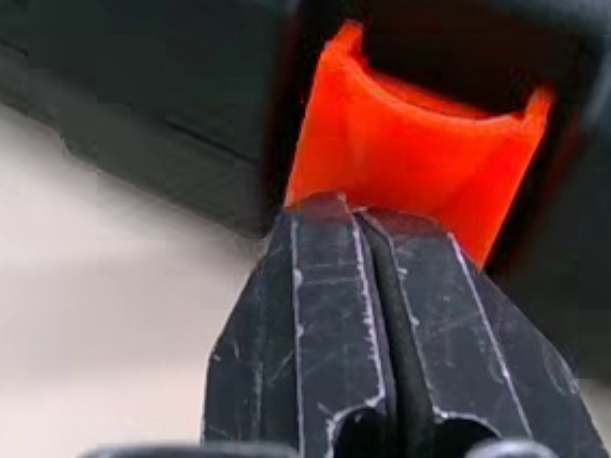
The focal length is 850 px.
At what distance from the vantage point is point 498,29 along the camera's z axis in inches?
3.86

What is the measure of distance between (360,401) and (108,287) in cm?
8.5

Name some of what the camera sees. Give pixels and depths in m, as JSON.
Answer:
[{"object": "glossy orange latch", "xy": [416, 147], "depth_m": 0.097}]

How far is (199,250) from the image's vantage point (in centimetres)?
14.4

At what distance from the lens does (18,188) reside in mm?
148

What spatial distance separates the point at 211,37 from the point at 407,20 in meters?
0.03

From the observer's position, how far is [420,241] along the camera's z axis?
87 mm

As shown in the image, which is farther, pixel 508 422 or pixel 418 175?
pixel 418 175

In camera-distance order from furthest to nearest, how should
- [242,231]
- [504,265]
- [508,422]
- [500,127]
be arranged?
[242,231] → [504,265] → [500,127] → [508,422]

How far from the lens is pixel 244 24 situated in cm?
10.3

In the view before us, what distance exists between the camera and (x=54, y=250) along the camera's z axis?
14.2 cm

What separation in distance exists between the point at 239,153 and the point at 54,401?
0.152ft

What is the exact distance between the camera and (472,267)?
8.1 cm

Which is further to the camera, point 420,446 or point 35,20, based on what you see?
point 35,20

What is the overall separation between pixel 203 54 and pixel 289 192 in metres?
0.02

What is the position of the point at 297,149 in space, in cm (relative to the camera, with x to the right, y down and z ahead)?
(-0.1, -1.1, 11.1)

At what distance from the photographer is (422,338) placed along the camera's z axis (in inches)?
2.67

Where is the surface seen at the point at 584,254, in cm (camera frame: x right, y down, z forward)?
(3.5, 0.3, 10.8)
